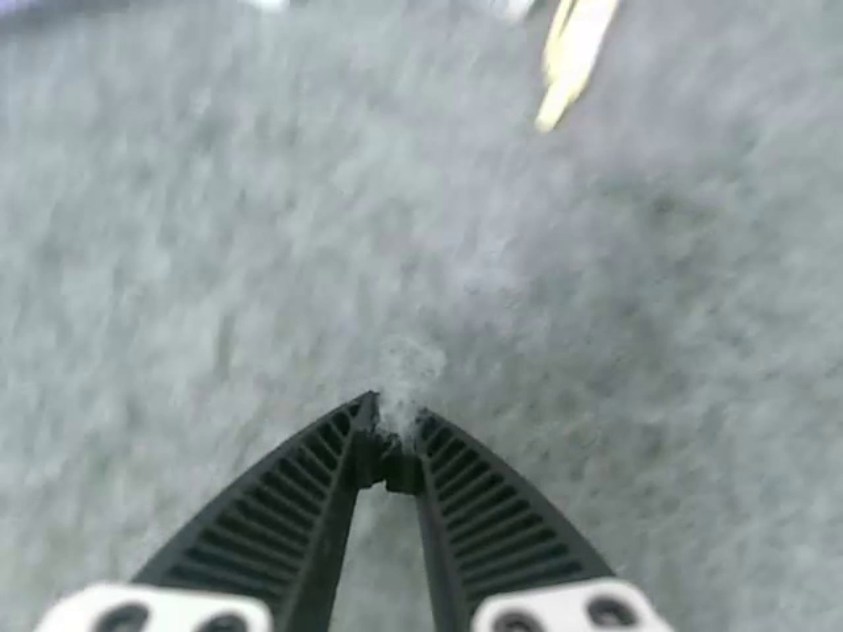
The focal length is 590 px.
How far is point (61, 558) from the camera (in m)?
0.126
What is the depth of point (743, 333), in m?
0.153
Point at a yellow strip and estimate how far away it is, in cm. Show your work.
Pixel: (572, 59)
Opposite edges: (544, 51), (591, 70)
Apparent span = √((591 - 544)² + (70 - 51)²) = 51 px
Real span ≈ 1.4 cm
Distance from the camera = focal length · real span / apparent span = 590 · 1.4 / 51 = 16.2 cm
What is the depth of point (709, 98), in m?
0.166
